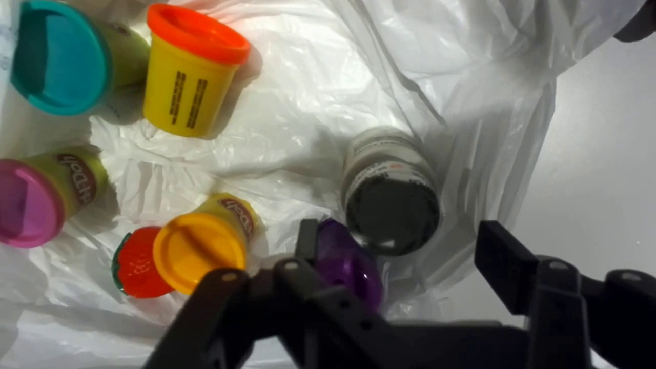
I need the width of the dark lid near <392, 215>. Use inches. ~1.5 inches
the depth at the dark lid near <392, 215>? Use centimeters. ~15.6 centimeters
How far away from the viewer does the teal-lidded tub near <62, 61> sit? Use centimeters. ~17.5 centimeters
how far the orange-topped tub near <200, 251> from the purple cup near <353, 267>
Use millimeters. ~85 millimeters
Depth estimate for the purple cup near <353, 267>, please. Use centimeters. ~19.5 centimeters
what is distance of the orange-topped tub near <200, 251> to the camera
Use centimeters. ~20.6 centimeters
